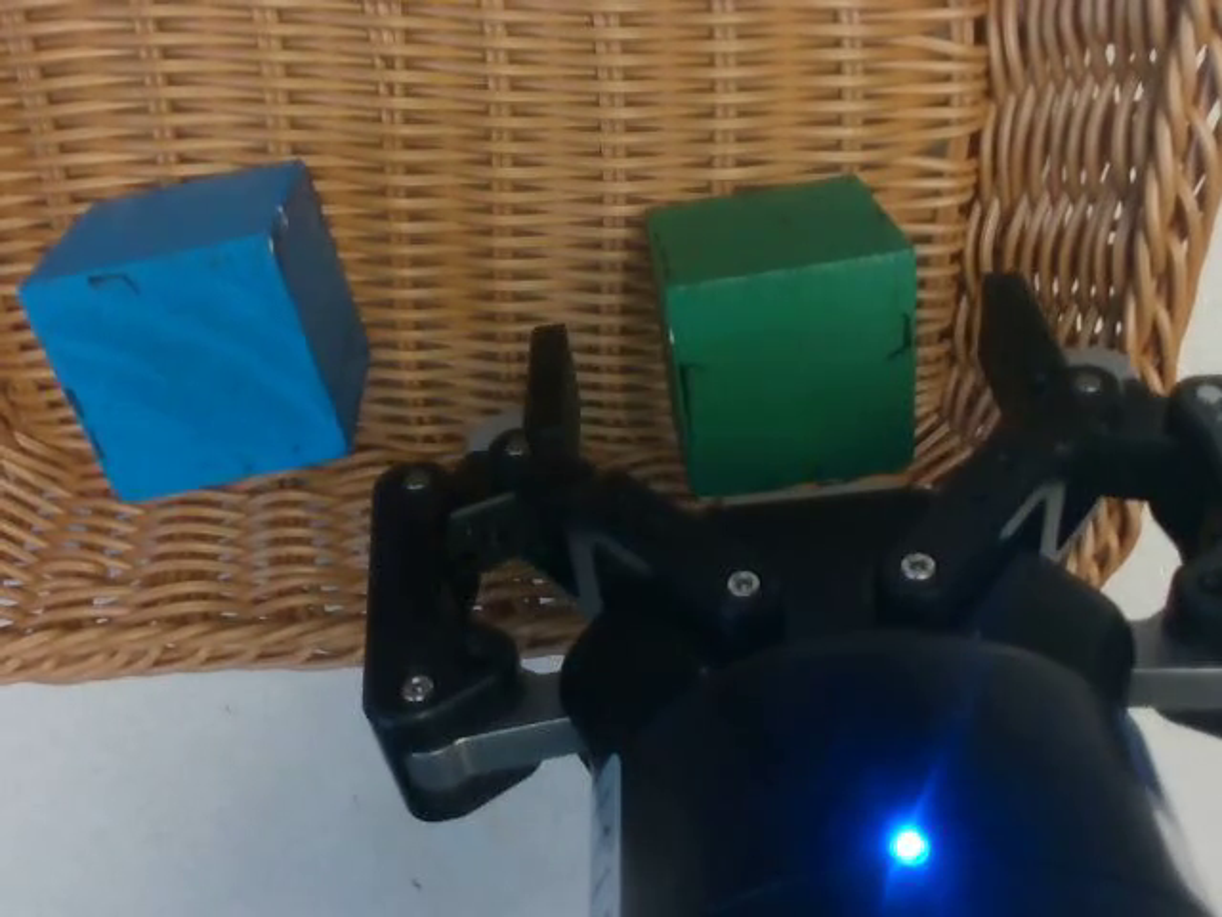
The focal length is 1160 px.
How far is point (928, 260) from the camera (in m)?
0.286
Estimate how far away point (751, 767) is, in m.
0.112
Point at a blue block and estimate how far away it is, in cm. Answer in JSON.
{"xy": [189, 325], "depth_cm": 22.3}
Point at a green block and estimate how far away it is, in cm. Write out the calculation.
Position in the image: (783, 325)
Edges: (670, 354), (914, 319)
Size in the image = sqrt((914 - 670)^2 + (354 - 319)^2) = 246 px
Actual size: about 5.0 cm
Depth = focal length * actual size / size in the image = 1160 * 5.0 / 246 = 23.6 cm
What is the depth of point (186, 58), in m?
0.252
